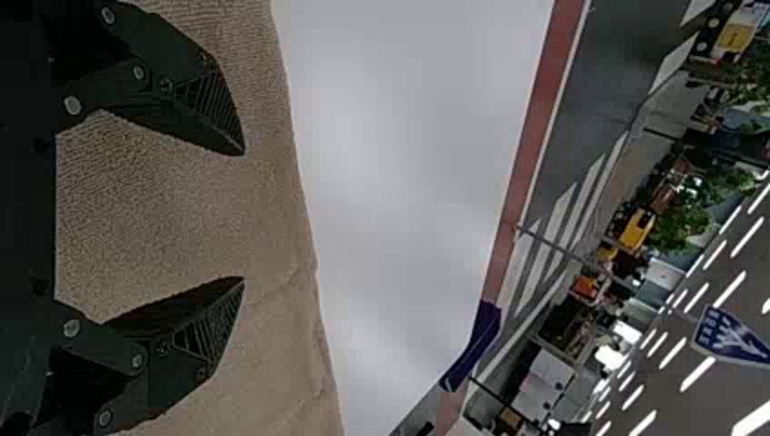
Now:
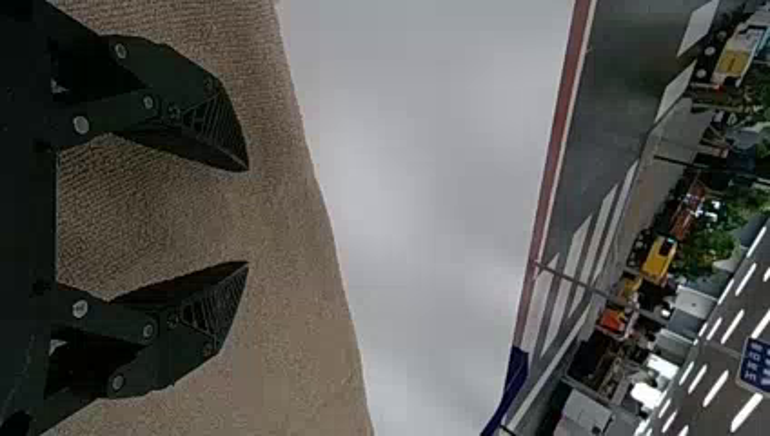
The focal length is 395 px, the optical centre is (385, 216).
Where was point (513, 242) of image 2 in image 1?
[488, 185]
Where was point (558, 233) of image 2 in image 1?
[541, 199]
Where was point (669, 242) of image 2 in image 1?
[648, 215]
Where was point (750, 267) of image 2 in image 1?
[721, 244]
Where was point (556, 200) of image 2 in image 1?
[543, 165]
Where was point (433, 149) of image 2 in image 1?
[408, 69]
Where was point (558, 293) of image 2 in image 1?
[536, 256]
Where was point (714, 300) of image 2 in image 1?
[682, 273]
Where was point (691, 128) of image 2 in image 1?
[683, 102]
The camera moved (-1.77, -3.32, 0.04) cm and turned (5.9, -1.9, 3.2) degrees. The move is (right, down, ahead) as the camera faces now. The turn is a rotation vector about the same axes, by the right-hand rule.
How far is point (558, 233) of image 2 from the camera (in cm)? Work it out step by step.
In image 1: (541, 199)
Lens distortion: small
Without the rotation = (541, 199) rotated by (-5.9, 1.9, -3.2) degrees = (556, 231)
Disparity in x = 556 − 558 = -2 px, too small to triangulate
Depth ≈ 387.5 cm
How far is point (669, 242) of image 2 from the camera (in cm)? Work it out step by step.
In image 1: (648, 215)
Lens distortion: small
Without the rotation = (648, 215) rotated by (-5.9, 1.9, -3.2) degrees = (669, 241)
Disparity in y = 241 − 242 = -1 px, too small to triangulate
Depth ≈ 787.1 cm
